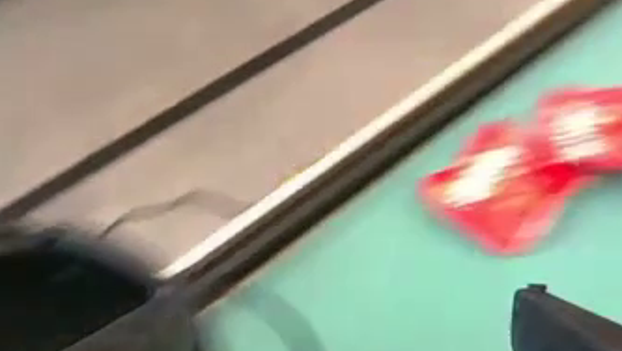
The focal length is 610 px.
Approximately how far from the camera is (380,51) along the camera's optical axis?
1855 mm

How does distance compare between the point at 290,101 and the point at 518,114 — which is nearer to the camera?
the point at 518,114

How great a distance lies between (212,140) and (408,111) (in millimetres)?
1321

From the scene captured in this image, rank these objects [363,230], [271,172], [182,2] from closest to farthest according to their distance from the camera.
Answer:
1. [363,230]
2. [271,172]
3. [182,2]

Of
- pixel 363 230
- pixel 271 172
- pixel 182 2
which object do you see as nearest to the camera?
pixel 363 230

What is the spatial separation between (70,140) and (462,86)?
61.25 inches

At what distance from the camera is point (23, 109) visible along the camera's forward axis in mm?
1885

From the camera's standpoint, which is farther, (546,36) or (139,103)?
(139,103)

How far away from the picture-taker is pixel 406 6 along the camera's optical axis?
6.493 feet

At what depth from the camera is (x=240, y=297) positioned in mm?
363

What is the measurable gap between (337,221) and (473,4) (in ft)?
5.666

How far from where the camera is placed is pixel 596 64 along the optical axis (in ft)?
1.463

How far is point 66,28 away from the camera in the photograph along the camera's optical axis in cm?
213.0

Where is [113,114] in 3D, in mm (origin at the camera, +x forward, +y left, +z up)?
(1814, 594, 181)

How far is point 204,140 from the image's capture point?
170.3cm

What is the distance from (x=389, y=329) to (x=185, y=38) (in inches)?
71.72

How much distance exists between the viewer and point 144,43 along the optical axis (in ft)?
6.625

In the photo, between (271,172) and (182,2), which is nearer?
(271,172)

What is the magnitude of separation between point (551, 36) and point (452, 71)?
90 millimetres

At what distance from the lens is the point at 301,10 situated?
202.9cm

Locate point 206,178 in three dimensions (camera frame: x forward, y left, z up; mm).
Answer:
(1615, 280, -8)

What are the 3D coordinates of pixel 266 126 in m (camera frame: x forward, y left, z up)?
(1.713, 0.127, 0.138)

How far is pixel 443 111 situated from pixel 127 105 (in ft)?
5.107
